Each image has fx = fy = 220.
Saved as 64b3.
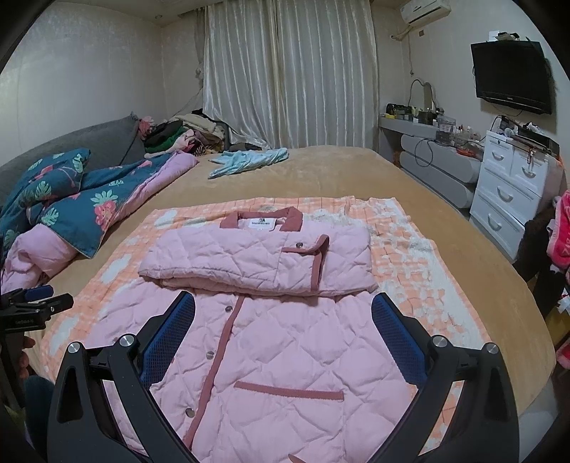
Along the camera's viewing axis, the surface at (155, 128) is 183 centimetres out.
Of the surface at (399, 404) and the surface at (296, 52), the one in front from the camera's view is the surface at (399, 404).
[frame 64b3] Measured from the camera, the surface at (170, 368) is 24 centimetres away.
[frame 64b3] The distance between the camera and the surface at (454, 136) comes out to 138 centimetres.
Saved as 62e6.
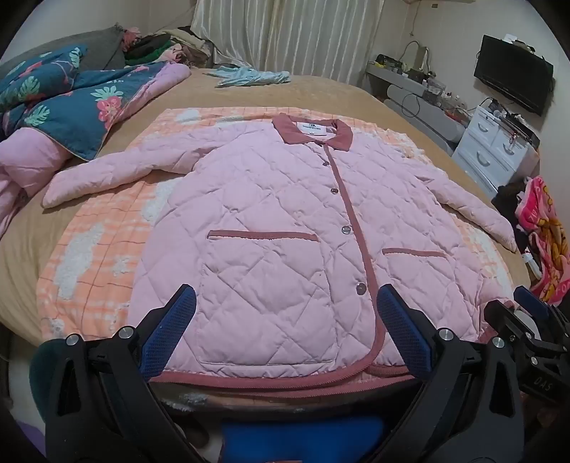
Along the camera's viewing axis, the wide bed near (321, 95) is 100 centimetres out.
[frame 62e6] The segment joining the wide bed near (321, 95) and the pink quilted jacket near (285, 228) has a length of 102 centimetres.
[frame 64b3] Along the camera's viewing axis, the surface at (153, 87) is 204 centimetres out.
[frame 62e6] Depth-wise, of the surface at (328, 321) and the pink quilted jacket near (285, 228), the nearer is the surface at (328, 321).
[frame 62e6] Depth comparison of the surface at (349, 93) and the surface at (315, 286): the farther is the surface at (349, 93).
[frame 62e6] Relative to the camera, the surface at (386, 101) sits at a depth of 197 centimetres.
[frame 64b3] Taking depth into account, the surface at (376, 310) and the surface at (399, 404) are 20 centimetres apart.
